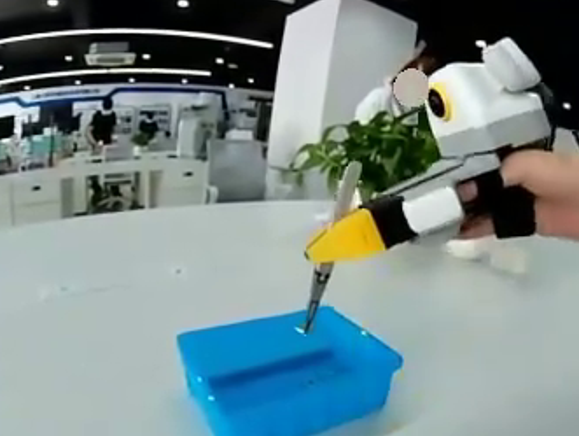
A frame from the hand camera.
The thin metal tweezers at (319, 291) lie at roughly 0.25 m from the camera.
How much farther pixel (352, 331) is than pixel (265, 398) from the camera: 0.05 m.
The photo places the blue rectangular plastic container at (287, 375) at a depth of 0.34 m.
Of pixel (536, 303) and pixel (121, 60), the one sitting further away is pixel (121, 60).
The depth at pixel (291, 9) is 3.65 m.
